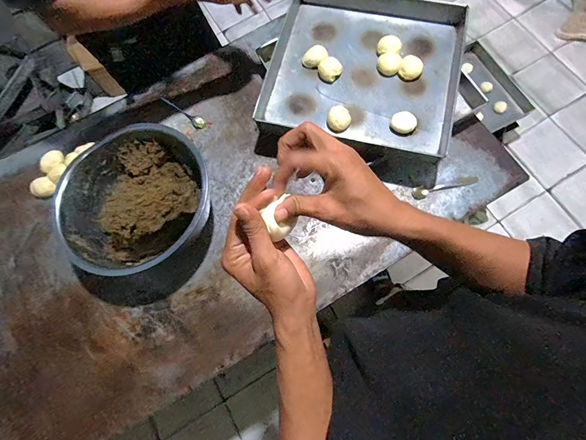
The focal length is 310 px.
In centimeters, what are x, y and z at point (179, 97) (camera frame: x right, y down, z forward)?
(-32.6, -35.5, 91.0)

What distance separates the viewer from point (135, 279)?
775 mm

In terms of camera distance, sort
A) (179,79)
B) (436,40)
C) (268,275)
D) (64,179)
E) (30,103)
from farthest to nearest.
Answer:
(30,103) → (179,79) → (436,40) → (64,179) → (268,275)

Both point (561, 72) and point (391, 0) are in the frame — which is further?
point (561, 72)

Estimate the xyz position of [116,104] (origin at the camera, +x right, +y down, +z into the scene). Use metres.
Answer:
(-0.517, -0.341, 0.936)

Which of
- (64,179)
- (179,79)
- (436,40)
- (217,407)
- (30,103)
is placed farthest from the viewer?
(30,103)

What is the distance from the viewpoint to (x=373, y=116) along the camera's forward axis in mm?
769

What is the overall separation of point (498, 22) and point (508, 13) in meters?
0.067

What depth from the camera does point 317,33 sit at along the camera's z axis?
861 mm

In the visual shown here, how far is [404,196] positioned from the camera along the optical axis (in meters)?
0.781

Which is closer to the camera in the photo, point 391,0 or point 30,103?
point 391,0

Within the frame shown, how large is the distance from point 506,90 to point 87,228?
5.670 ft

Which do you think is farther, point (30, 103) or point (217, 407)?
point (30, 103)

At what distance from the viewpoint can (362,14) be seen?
0.855 m

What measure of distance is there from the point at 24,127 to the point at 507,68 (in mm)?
2420

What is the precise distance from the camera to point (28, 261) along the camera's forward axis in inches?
32.31

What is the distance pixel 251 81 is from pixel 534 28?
186.4cm

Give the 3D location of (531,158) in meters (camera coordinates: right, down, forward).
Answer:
(1.177, -0.302, 1.484)

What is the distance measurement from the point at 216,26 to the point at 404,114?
1.521 meters

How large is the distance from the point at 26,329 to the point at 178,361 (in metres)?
0.383

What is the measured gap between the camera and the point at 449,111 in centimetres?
73.7

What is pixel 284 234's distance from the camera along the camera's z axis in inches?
13.04

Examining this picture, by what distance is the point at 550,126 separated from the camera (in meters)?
1.524
